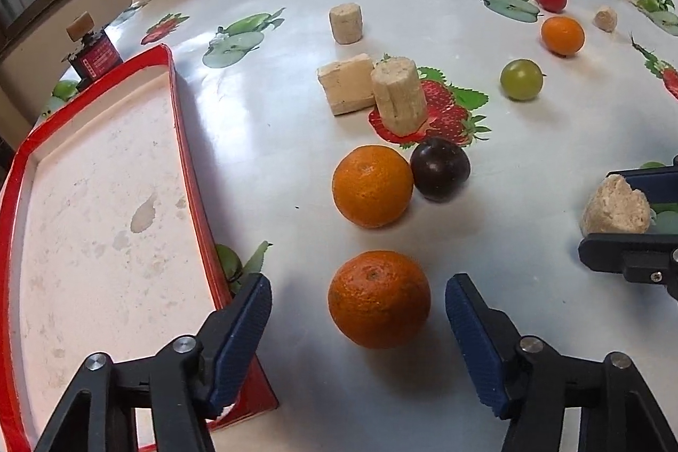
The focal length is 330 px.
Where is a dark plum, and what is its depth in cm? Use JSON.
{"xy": [439, 168], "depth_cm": 13.9}
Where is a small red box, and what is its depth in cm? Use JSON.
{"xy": [94, 55], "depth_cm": 26.1}
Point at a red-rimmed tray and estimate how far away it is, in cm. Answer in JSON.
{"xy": [107, 226], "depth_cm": 16.7}
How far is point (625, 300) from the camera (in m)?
0.111
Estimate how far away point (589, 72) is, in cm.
19.5
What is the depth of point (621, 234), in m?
0.099
